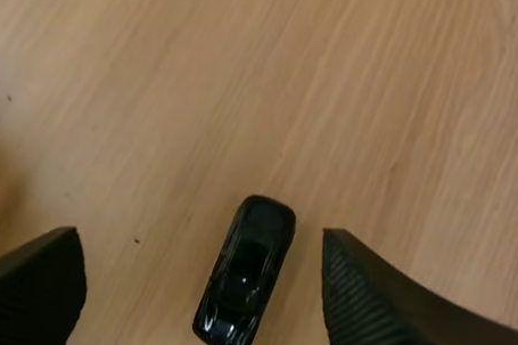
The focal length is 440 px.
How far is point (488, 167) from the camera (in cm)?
22.1
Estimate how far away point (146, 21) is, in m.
0.25
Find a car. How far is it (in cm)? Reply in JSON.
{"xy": [246, 274], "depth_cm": 18.7}
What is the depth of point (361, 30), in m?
0.24
